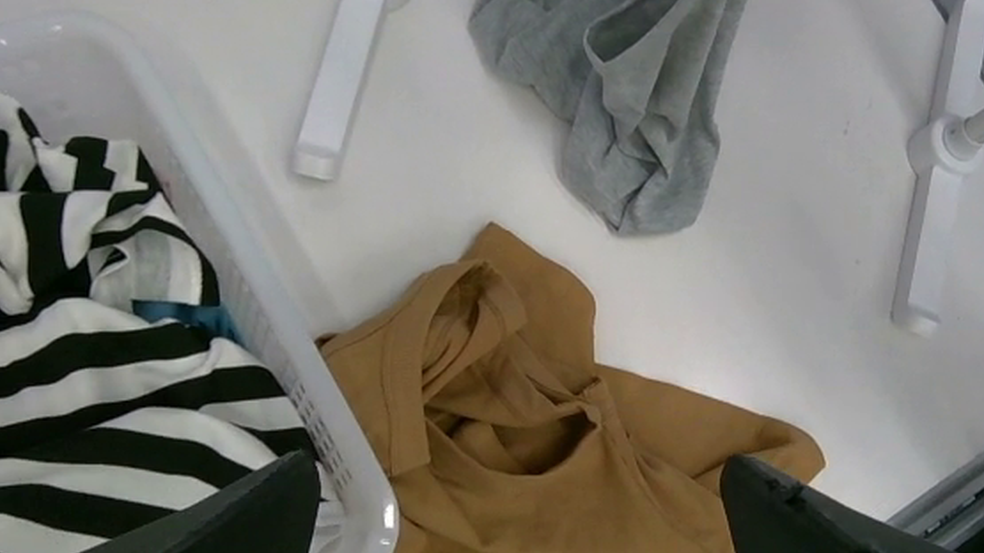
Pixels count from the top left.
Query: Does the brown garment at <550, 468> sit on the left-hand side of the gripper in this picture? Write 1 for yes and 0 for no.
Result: 0
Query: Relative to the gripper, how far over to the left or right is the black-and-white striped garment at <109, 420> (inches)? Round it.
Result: Left by 8 inches.
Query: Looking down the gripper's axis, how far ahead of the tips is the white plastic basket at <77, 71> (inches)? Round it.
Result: About 11 inches.
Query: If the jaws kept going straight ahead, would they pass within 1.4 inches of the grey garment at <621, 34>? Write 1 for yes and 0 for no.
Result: 0
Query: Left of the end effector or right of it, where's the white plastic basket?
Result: Left.
